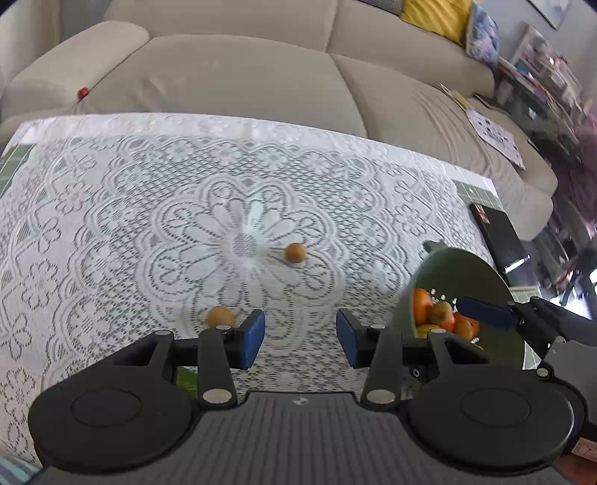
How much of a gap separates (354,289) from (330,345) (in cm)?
7.9

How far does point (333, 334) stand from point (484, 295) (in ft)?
0.728

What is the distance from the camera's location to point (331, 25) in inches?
34.09

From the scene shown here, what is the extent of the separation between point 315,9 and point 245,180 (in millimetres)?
975

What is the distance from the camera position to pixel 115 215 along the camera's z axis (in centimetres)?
30.2

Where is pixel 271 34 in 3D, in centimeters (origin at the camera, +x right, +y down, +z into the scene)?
(-11.3, -85.1, 85.6)

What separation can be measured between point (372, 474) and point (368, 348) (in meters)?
0.063

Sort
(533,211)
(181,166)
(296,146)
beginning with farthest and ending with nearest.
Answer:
(533,211) → (296,146) → (181,166)

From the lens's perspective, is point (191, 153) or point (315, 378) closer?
point (315, 378)

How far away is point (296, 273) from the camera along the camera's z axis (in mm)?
327

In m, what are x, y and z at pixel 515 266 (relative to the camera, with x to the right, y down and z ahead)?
(0.434, 0.034, 0.436)

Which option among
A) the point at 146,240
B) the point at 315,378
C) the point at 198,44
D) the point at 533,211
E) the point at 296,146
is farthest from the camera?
the point at 533,211

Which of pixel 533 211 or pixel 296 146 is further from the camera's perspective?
pixel 533 211

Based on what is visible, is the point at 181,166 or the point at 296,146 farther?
the point at 296,146

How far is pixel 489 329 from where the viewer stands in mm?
313

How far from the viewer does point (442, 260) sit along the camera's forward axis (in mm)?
311

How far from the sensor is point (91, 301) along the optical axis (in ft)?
0.785

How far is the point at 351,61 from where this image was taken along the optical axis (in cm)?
87.1

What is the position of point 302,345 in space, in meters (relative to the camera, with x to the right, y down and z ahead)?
(0.003, 0.101, 0.281)

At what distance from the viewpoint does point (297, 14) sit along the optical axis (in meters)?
0.817

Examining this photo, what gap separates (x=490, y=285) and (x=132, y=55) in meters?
1.070

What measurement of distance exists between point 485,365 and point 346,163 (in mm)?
453

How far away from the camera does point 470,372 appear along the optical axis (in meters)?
0.061
